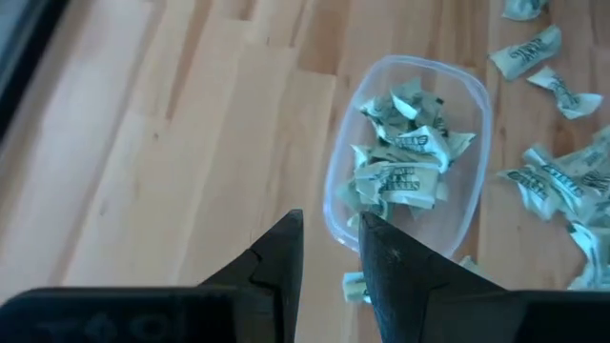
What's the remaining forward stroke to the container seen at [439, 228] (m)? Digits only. 0.116
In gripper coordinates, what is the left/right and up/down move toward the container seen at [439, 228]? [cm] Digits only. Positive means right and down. (9.3, 6.6)
